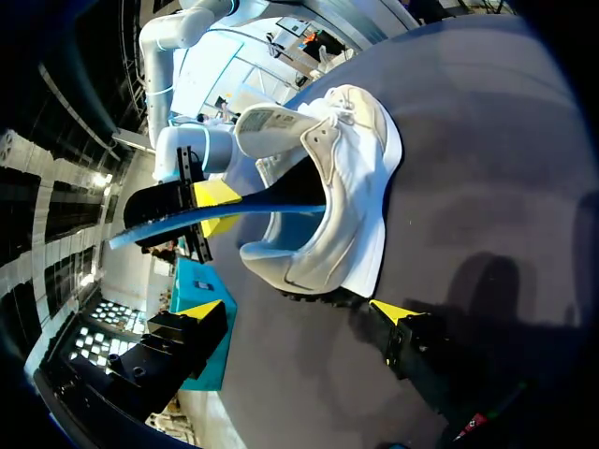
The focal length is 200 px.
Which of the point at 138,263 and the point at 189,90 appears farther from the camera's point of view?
the point at 138,263

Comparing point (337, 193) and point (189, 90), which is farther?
point (189, 90)

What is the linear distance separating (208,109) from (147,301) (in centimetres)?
656.8

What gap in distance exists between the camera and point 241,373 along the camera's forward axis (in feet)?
1.078

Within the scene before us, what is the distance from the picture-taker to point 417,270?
14.8 cm

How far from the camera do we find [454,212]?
0.431 feet

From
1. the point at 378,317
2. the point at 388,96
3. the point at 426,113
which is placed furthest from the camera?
the point at 388,96

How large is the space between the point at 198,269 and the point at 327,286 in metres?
0.558

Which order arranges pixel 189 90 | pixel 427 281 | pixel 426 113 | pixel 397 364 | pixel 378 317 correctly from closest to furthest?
1. pixel 397 364
2. pixel 378 317
3. pixel 427 281
4. pixel 426 113
5. pixel 189 90

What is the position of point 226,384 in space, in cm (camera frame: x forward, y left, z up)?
(37.1, 18.6, -40.5)

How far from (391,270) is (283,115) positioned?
167mm

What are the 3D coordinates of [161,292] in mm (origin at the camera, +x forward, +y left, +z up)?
(5505, 4786, -2223)

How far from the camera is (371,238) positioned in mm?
175

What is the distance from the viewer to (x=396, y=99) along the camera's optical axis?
0.690 feet

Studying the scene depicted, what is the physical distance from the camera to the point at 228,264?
547mm

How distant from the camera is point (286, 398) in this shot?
0.695ft

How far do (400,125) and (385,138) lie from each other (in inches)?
2.21

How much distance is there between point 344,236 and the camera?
0.522ft

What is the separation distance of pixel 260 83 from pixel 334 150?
11.803ft

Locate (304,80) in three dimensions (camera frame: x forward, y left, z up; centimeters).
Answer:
(279.9, -12.5, 263.5)

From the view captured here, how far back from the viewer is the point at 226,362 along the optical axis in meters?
0.398

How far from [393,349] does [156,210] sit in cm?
24.0

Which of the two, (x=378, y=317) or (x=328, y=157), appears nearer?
(x=378, y=317)
